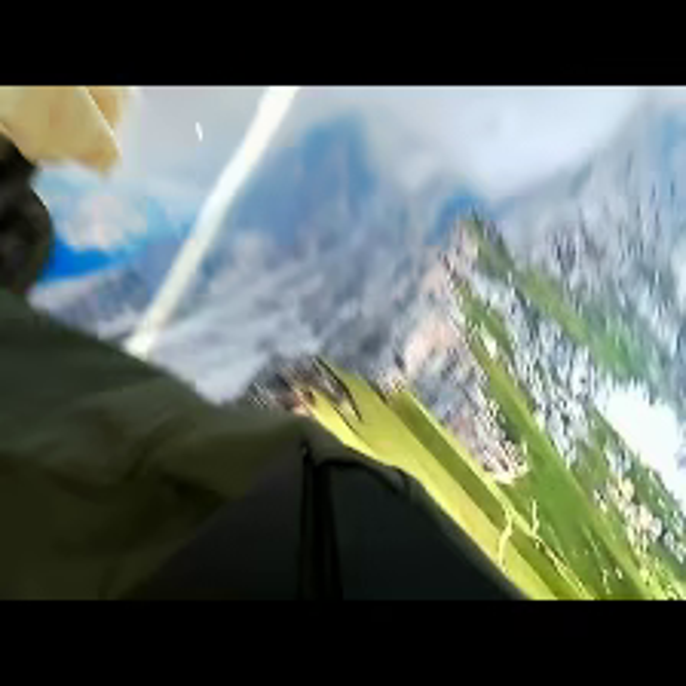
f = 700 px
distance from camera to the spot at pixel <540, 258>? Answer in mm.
637 mm.
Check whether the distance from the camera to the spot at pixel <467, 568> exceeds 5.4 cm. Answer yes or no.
Yes.
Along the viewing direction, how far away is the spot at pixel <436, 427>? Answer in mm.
611 mm.
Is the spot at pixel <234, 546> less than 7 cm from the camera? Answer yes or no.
No.
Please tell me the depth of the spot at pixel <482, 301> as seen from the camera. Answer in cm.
64 cm.
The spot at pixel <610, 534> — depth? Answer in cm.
52 cm.
